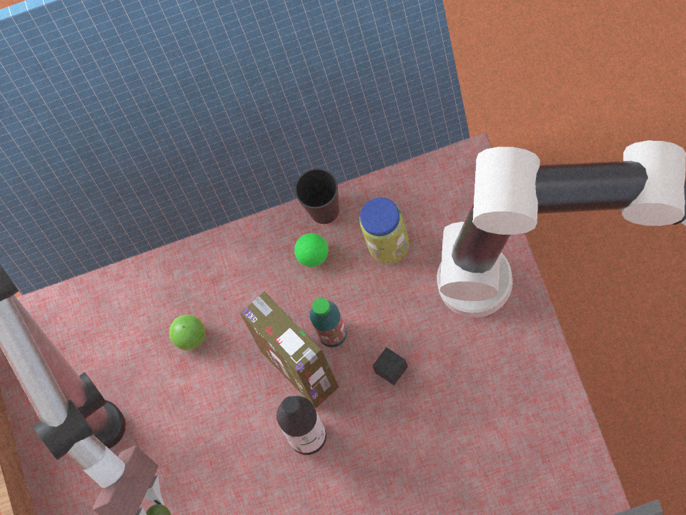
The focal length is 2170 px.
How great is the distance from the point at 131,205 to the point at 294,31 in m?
0.652

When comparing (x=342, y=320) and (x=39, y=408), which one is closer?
(x=39, y=408)

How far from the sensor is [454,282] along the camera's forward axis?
12.452 ft

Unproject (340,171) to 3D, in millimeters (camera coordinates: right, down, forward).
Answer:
(-5, -186, 4677)

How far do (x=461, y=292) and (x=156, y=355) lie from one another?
1.920 ft

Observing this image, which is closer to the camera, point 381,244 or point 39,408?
point 39,408

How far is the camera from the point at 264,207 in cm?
471.9

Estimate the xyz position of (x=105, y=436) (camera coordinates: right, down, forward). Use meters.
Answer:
(-0.429, 0.323, 3.908)

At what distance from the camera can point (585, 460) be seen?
380.8cm

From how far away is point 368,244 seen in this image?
3.937 m

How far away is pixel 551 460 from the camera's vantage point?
381.6 cm

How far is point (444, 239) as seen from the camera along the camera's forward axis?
3.846 m

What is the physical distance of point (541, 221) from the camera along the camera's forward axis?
15.654ft

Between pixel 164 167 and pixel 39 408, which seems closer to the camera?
pixel 39 408

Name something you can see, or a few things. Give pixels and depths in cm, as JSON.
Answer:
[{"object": "ball", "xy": [311, 249], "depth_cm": 395.6}, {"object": "cup", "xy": [319, 194], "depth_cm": 404.0}]

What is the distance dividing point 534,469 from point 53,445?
0.882 m

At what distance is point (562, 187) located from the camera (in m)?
3.527

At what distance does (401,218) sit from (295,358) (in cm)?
34.6
